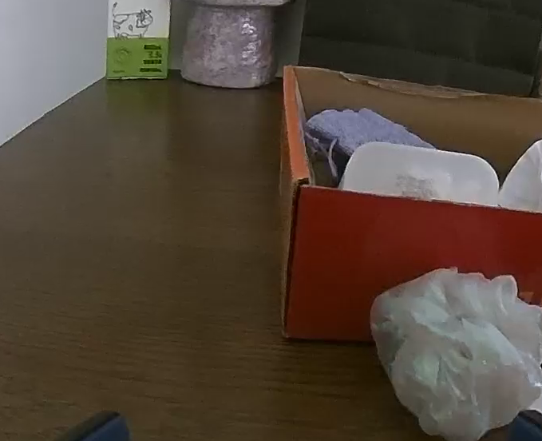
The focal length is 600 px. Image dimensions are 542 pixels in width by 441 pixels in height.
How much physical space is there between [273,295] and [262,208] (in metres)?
0.100

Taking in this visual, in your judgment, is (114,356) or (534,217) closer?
(534,217)

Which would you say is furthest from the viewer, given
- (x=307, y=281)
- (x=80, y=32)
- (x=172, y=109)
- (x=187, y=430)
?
(x=80, y=32)

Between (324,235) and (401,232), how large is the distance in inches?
1.14

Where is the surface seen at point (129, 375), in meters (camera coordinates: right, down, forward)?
(-0.057, 0.060, 0.227)

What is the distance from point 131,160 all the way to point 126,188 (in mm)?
50

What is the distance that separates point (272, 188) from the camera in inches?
15.92

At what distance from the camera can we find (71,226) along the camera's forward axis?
1.098 feet

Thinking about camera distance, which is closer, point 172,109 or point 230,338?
point 230,338

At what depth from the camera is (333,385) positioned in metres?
0.229

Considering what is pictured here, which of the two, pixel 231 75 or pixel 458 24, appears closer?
pixel 458 24

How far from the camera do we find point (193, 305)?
27.3cm

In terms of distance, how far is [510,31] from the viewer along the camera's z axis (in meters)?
0.576

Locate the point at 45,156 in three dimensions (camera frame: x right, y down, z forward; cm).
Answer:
(-17.3, -5.1, 43.4)

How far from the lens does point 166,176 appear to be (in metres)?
0.410

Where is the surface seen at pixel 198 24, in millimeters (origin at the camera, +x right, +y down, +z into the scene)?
(-82, -216, 631)

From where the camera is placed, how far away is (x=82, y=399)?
0.212 m

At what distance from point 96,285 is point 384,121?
22.7cm

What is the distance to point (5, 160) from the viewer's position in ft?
1.380

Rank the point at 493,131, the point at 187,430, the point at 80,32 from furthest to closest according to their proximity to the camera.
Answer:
the point at 80,32 > the point at 493,131 > the point at 187,430

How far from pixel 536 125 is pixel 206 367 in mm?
332

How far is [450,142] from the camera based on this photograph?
1.436 ft

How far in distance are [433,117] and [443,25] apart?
0.689 feet
